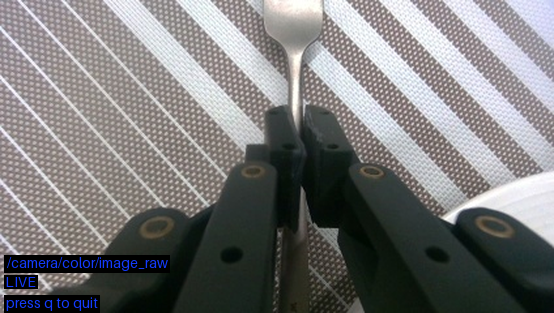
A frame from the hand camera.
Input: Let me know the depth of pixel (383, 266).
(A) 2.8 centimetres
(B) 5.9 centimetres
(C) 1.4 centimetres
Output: B
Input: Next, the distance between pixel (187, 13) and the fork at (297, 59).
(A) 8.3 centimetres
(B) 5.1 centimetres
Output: B
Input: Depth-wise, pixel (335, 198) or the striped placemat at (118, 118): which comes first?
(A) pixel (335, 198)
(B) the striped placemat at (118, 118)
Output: A
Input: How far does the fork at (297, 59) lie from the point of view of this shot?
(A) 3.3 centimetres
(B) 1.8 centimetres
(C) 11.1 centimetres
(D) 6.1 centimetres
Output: C
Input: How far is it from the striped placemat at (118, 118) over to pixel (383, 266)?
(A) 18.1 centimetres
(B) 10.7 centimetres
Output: B
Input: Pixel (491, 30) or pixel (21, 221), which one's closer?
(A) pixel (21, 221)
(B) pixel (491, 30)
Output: A
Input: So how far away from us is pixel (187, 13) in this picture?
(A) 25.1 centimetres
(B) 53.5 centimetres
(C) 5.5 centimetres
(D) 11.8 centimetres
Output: D
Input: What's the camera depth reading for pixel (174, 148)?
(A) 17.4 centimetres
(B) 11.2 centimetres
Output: B
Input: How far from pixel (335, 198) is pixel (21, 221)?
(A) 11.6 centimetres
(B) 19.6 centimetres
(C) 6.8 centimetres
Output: A
